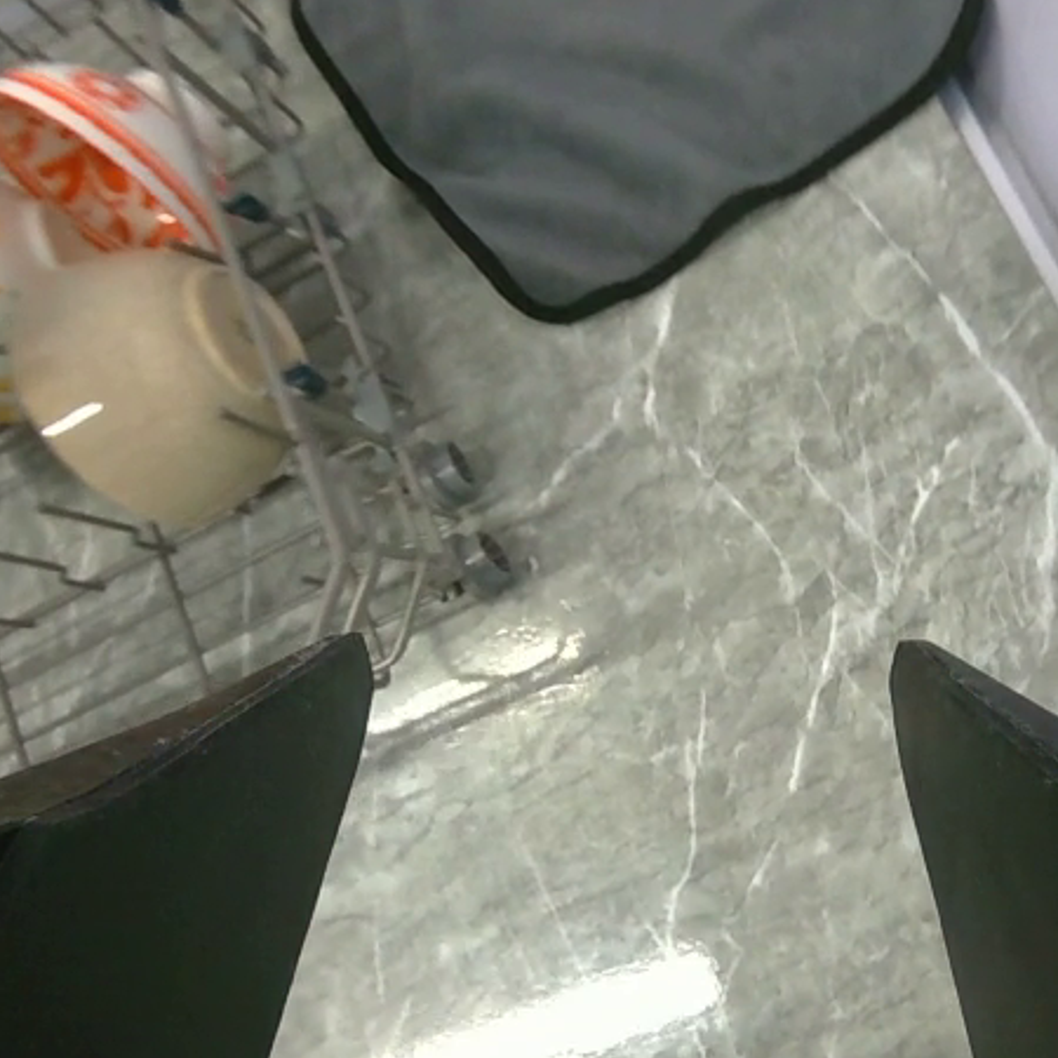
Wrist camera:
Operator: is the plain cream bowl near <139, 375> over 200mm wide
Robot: nope
